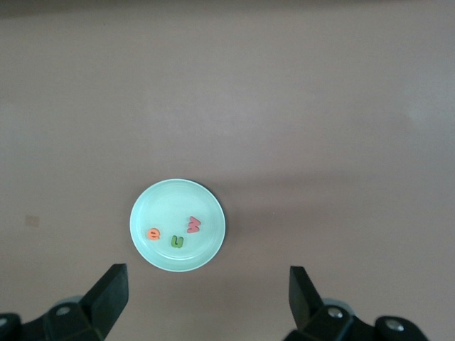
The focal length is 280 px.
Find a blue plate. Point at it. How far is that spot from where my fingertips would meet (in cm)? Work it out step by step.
Where the fingertips would meet: at (211, 271), depth ≈ 16.4 cm
Blue plate: at (178, 223), depth ≈ 59.1 cm
Ahead = object depth - fingertip depth = 59.1 - 16.4 = 42.7 cm
Right of the fingertips ≈ -9.9 cm
Down from the fingertips ≈ 5.2 cm
Total distance = √(ahead² + right² + down²) = √(42.7² + (-9.9)² + 5.2²) = 44.1 cm
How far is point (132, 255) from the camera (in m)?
0.602
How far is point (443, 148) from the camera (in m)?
0.575
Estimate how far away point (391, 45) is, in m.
0.557
